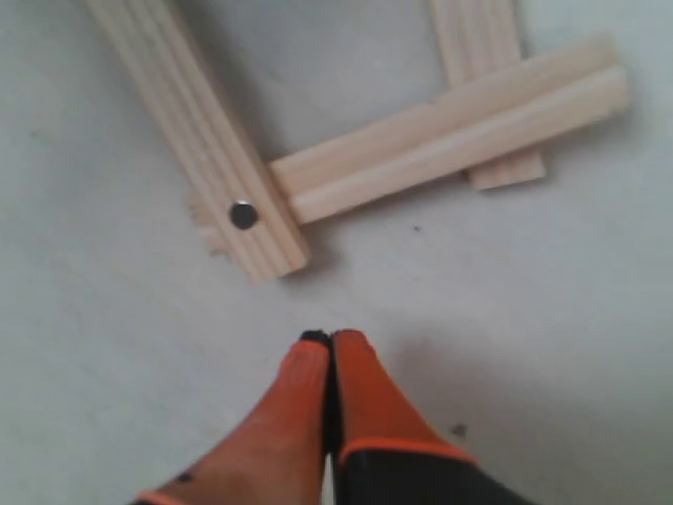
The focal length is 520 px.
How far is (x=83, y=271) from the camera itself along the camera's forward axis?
0.512 feet

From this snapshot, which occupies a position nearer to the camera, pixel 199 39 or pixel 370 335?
pixel 199 39

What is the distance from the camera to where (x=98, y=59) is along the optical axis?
13.8 centimetres

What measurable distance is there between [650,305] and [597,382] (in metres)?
0.027

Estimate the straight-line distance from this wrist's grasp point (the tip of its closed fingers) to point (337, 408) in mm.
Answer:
21

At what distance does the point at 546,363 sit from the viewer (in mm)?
155

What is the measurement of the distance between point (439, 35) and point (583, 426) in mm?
123

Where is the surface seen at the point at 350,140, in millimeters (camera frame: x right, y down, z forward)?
(4, -23, 132)

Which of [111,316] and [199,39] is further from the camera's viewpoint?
[111,316]

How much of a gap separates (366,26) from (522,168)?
0.054 meters

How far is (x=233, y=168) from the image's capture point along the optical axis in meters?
0.132

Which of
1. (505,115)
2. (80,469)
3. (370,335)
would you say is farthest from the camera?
(80,469)

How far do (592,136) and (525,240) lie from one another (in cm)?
3.2

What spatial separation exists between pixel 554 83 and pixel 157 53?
9.6 cm

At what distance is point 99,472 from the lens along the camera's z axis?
177 mm

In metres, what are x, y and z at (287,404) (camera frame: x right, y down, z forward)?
(-0.008, 0.028, 0.084)

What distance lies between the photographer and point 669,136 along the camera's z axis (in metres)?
0.136

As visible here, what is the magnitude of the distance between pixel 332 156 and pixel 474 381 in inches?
3.20

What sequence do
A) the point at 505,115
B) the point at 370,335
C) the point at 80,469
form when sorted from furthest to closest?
1. the point at 80,469
2. the point at 370,335
3. the point at 505,115

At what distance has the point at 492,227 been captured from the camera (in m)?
0.145

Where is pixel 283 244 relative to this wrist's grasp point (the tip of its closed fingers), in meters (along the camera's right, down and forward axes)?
(-0.013, -0.028, 0.015)

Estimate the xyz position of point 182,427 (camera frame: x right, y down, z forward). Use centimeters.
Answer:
(-5.0, 6.4, 17.0)

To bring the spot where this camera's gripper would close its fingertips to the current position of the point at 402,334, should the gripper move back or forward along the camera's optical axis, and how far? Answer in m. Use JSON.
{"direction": "forward", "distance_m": 0.035}

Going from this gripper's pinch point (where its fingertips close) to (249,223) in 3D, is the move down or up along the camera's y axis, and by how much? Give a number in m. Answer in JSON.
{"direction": "up", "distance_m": 0.034}

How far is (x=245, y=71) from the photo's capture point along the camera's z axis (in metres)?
0.137

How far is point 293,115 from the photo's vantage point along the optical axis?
0.139 m

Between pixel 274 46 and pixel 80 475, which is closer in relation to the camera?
pixel 274 46
